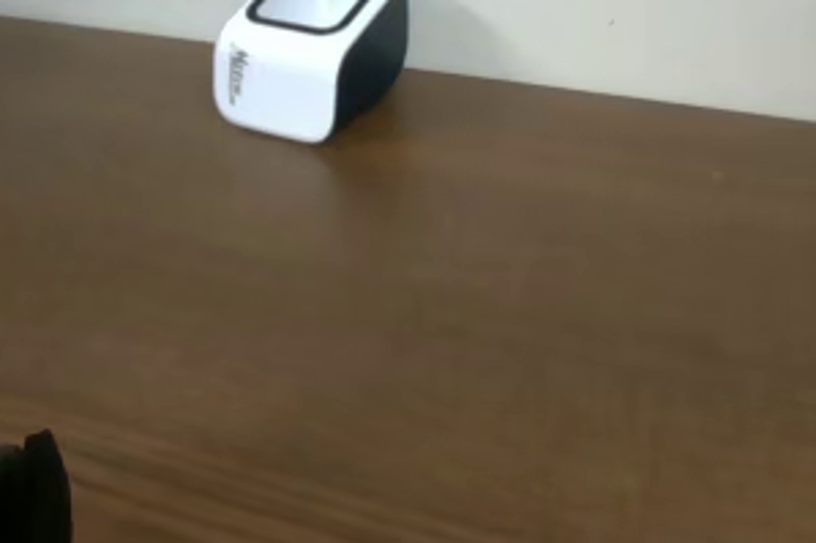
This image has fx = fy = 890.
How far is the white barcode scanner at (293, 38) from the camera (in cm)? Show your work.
True size ≈ 11.7 cm
Opposite edges: (225, 25), (401, 60)
Apparent size = √((401 − 225)² + (60 − 25)²) = 179 px
Depth = focal length × true size / apparent size = 890 × 11.7 / 179 = 58.2 cm
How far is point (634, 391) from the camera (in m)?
0.37
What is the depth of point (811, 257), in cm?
45.9
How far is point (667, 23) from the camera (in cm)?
59.9
